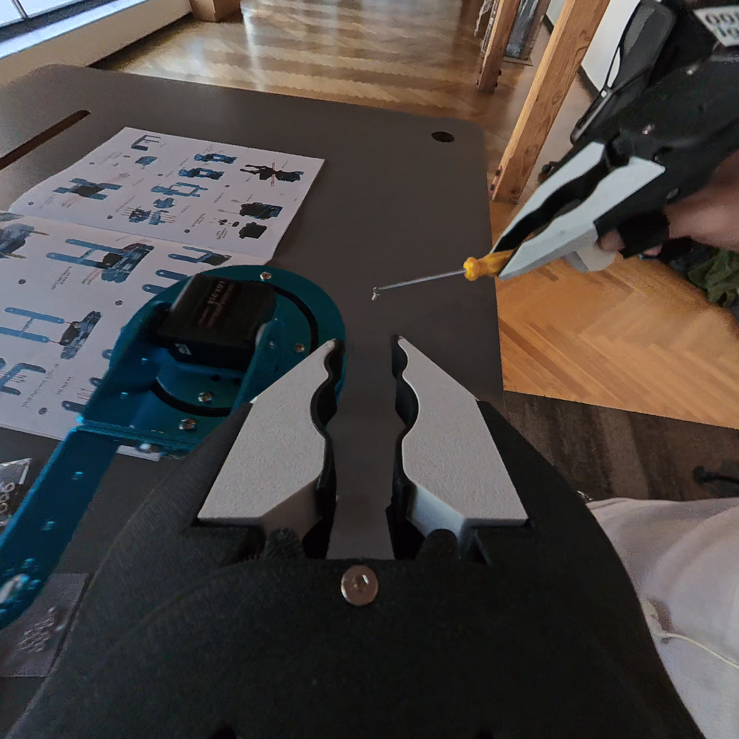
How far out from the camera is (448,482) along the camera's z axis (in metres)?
0.07

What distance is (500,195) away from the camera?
2355 millimetres

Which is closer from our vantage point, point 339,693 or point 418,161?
point 339,693

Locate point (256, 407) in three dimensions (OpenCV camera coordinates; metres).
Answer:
(-0.034, 0.011, 0.094)

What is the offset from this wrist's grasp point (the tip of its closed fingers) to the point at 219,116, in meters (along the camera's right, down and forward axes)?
(-0.227, -0.369, 0.318)

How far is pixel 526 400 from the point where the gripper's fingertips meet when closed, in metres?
1.53

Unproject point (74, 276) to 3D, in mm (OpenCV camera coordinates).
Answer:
(-253, -80, 266)

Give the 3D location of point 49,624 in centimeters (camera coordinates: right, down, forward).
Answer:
(-16.3, 13.0, 15.8)

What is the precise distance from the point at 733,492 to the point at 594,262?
1.83 m

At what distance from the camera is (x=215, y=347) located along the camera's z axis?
13.7 cm

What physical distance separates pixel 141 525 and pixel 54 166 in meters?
0.53

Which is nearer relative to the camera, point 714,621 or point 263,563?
point 263,563

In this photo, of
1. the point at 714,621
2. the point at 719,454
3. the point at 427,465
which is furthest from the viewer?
the point at 719,454

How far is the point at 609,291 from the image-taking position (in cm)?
193.5

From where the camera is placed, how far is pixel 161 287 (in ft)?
0.88

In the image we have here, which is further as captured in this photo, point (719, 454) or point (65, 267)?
point (719, 454)

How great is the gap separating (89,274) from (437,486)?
0.34m

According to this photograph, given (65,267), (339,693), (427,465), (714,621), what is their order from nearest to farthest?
(339,693)
(427,465)
(714,621)
(65,267)

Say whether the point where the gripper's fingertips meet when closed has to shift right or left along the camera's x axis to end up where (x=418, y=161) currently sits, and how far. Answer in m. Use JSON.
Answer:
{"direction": "right", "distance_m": 0.070}

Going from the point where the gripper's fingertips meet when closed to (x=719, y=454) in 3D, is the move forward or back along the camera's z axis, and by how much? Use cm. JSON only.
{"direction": "forward", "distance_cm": 124.5}

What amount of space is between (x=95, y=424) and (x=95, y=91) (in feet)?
2.25

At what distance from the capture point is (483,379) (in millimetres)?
253

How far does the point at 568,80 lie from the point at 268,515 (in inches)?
106.26

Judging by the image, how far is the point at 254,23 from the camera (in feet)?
14.29

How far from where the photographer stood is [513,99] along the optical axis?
3.56 m

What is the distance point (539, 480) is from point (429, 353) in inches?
7.76

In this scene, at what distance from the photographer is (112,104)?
470 mm
